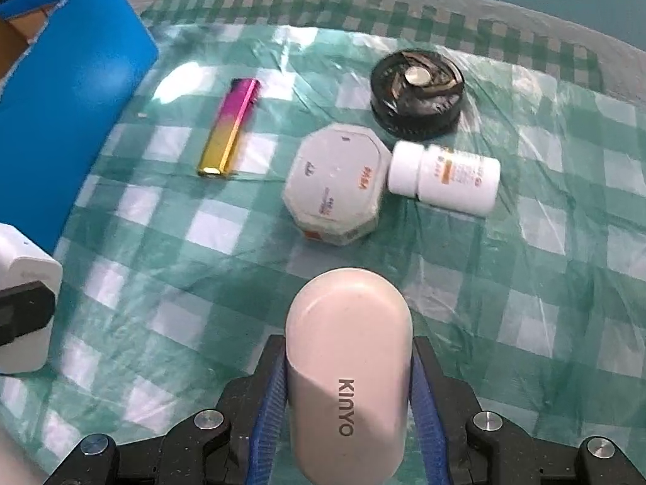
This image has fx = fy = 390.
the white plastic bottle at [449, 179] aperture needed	3.0 cm
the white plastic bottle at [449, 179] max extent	5.6 cm
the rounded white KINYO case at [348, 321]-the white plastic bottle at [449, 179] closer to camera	the rounded white KINYO case
